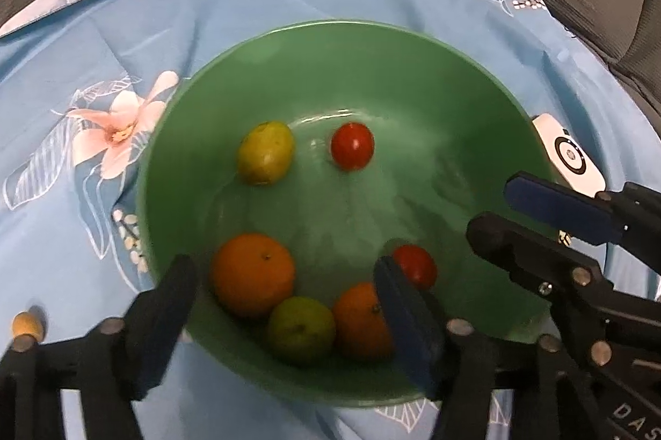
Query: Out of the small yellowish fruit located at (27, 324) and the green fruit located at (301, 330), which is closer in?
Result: The green fruit is nearer.
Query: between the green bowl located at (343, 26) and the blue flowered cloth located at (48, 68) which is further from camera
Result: The blue flowered cloth, I'd say.
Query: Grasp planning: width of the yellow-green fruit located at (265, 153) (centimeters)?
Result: Somewhere near 3.6cm.
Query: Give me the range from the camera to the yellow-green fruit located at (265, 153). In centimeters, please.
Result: I'd estimate 20.1cm.
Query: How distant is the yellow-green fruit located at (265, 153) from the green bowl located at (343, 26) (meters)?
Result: About 0.095m.
